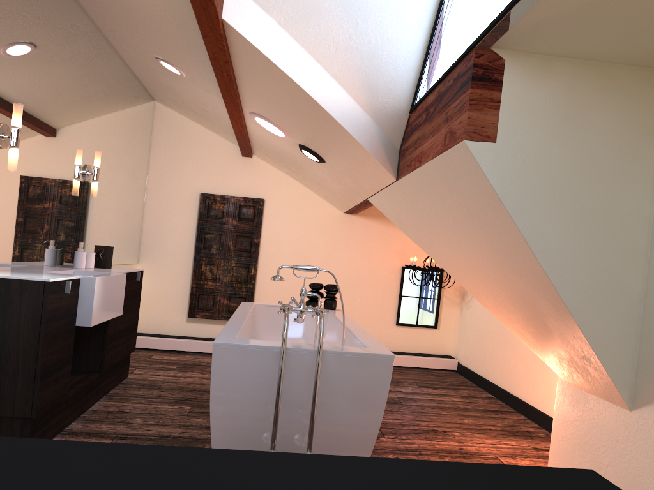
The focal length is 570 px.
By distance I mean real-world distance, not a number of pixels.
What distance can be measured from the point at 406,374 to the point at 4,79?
4111 mm

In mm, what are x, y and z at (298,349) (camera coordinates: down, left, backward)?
(360, 124, -2475)

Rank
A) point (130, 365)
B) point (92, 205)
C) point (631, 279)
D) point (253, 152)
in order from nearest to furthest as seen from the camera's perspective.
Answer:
point (631, 279)
point (92, 205)
point (130, 365)
point (253, 152)

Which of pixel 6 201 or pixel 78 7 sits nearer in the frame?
pixel 6 201

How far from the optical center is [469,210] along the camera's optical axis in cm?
255

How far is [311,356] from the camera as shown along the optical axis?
8.16 feet

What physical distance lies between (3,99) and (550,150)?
252 centimetres

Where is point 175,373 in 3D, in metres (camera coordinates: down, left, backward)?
(0.88, 1.25, -4.68)

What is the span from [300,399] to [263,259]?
344cm

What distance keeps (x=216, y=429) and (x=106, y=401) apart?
147 cm

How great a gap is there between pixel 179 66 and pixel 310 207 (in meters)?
2.34

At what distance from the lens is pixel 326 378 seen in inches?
99.2

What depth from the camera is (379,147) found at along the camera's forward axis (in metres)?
3.25

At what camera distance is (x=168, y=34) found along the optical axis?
3.24 metres

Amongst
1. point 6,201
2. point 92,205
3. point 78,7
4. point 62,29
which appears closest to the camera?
point 6,201

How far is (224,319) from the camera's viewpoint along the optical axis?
5800mm

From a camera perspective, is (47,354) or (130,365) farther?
(130,365)

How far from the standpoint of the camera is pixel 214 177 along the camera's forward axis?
5827mm

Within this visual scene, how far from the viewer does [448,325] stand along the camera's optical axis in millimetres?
6084

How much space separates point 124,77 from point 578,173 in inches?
150

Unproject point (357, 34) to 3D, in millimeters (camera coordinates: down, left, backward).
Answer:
(-1172, -152, -2838)

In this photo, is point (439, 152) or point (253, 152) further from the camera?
point (253, 152)

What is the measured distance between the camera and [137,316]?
14.5ft
